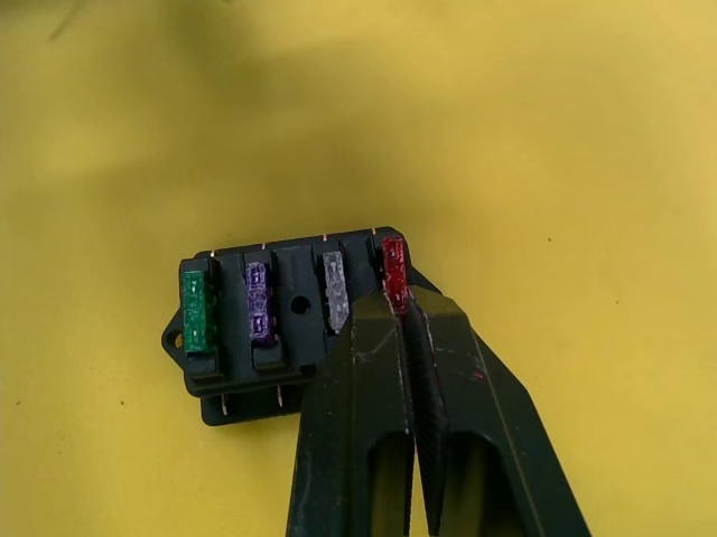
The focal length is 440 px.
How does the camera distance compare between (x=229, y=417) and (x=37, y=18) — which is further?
(x=37, y=18)

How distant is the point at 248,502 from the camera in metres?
0.115

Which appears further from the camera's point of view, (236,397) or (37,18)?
(37,18)

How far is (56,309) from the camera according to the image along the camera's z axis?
0.417 ft

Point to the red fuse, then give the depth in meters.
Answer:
(393, 264), 0.103 meters

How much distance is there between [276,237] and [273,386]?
0.153 feet

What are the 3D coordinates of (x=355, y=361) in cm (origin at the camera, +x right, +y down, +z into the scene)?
(-0.1, 1.5, 6.8)

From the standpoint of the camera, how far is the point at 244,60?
0.157m

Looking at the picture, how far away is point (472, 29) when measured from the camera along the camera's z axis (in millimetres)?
166

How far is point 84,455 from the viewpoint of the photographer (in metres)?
0.116

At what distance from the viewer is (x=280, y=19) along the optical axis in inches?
6.43

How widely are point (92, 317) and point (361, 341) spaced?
9.6 cm

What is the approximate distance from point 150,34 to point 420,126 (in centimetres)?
10.4

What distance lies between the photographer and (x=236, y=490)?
0.116 metres

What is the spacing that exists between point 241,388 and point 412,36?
0.453ft

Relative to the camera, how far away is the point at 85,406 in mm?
120

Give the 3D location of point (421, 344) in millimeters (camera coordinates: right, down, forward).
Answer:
(11, 13, 74)

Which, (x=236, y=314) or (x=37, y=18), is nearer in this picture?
(x=236, y=314)
